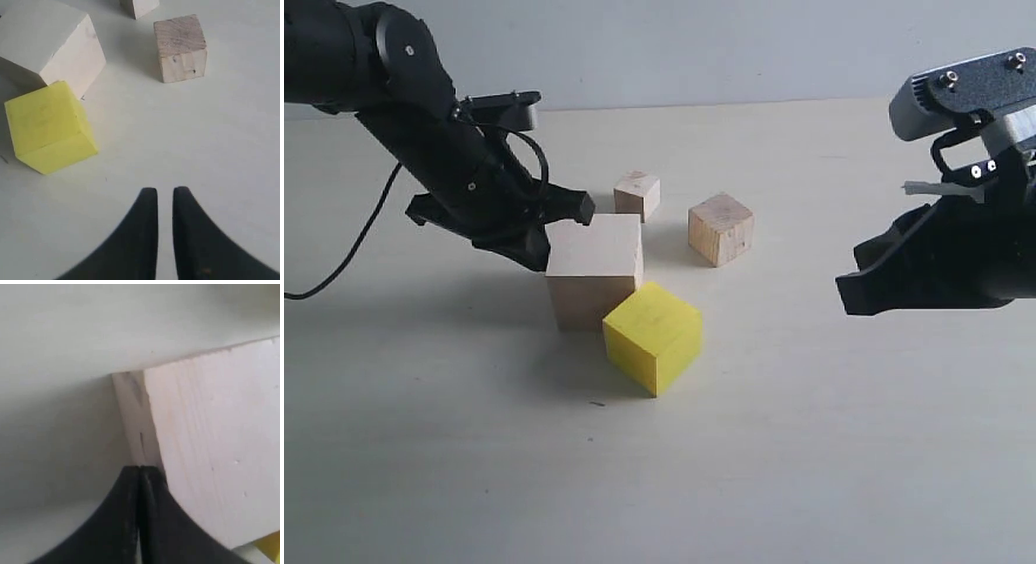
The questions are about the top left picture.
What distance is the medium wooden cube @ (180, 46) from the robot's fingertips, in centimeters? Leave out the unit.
21.6
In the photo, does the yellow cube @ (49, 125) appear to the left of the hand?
Yes.
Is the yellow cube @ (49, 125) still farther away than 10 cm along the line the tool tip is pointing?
Yes.
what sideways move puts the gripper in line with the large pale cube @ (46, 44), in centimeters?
left by 10.7
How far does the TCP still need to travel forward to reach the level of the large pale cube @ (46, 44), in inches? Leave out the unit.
7.1
